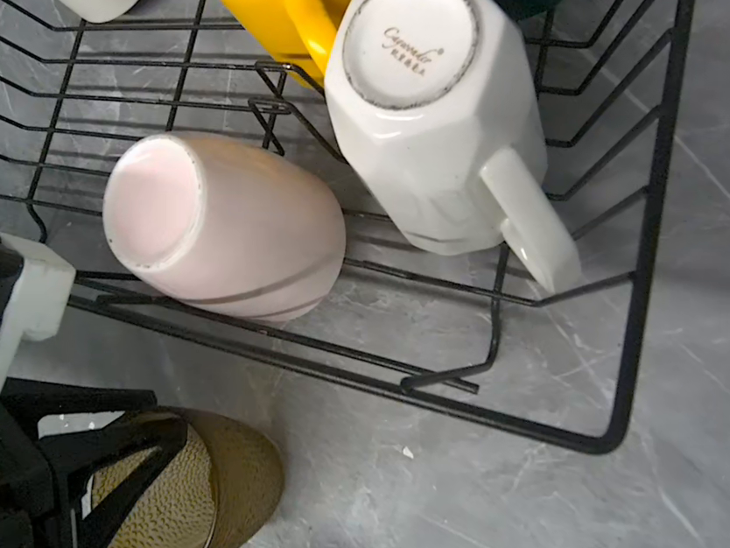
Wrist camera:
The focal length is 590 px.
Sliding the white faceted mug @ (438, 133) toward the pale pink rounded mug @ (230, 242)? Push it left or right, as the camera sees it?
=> Left
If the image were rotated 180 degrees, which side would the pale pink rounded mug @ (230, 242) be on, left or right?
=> Right
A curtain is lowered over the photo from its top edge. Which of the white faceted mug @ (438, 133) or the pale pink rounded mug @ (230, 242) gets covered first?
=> The white faceted mug
